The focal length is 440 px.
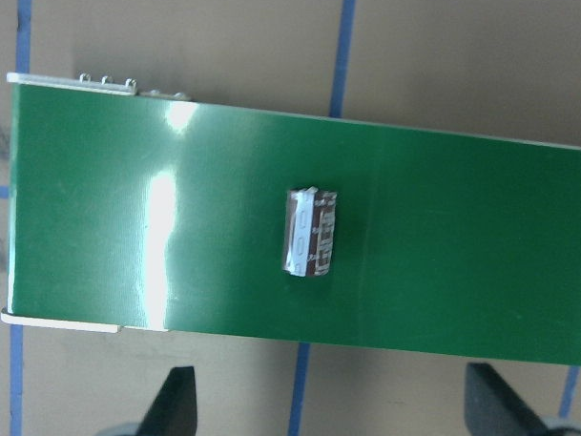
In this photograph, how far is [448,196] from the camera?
296mm

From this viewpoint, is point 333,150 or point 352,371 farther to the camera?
point 352,371

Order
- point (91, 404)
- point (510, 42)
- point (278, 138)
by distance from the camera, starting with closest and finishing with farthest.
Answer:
point (278, 138) < point (510, 42) < point (91, 404)

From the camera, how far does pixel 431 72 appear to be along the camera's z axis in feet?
1.13

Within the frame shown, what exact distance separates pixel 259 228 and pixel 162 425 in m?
0.19

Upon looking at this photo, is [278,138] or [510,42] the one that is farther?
[510,42]

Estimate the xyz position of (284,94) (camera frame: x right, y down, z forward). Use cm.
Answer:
(-0.4, -9.7, 34.6)

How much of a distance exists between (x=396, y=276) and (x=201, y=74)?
0.691 feet

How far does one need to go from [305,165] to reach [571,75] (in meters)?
0.23

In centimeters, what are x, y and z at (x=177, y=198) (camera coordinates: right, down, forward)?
(-7.5, -1.3, 29.4)

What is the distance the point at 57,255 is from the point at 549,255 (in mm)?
335

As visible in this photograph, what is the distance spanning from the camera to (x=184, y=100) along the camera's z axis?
0.30 meters

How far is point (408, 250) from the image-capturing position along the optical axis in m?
0.30

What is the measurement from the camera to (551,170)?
29.4cm

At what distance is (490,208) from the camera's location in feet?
0.98

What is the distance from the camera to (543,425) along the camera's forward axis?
110 mm

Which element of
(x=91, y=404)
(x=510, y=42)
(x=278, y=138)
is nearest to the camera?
(x=278, y=138)

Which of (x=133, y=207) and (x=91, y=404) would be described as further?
(x=91, y=404)

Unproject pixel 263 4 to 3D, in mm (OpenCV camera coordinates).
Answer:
(-20, -163, 334)

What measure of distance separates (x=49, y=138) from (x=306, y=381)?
276 millimetres

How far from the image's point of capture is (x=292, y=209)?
28.7cm

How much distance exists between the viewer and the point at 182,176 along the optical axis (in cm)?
29.1
